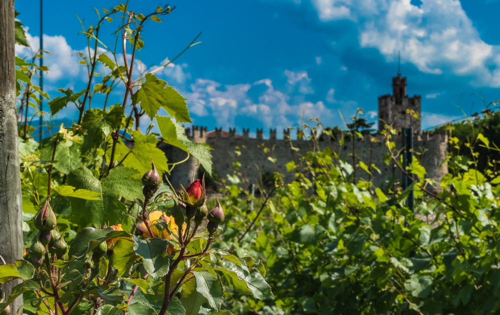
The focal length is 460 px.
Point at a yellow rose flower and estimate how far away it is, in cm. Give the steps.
Pixel: (163, 231)
Edges: (141, 222), (181, 232)
Apparent span = √((181 − 141)² + (232 − 222)²) = 41 px
Actual span ≈ 5.6 cm
Depth = focal length × actual span / apparent span = 460 × 5.6 / 41 = 62.8 cm
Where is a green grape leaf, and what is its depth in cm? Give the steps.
Pixel: (108, 195)
Edges: (71, 209), (139, 179)
Apparent span = √((139 − 71)² + (209 − 179)²) = 74 px
Actual span ≈ 10.5 cm
Depth = focal length × actual span / apparent span = 460 × 10.5 / 74 = 65.3 cm
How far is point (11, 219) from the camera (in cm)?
63.3
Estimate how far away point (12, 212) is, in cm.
63.4
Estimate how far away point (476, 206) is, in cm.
76.8
